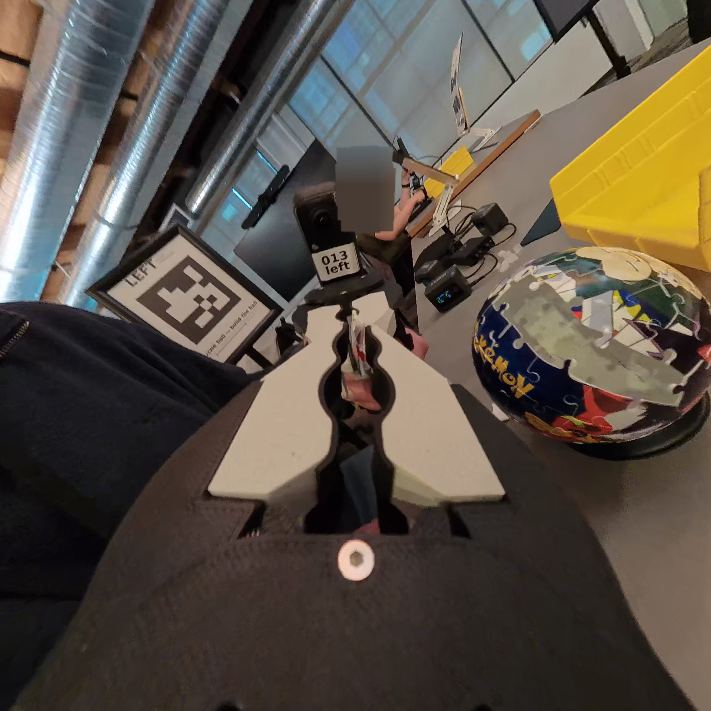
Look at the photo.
Query: checking depth order, the surface at x=447, y=306 or the surface at x=406, y=177 nearer the camera?
Result: the surface at x=447, y=306
Query: What is the distance between the camera and the surface at x=605, y=353?
Result: about 5.9 inches
Query: Give me the depth of the surface at x=182, y=274.
Result: about 26.6 inches
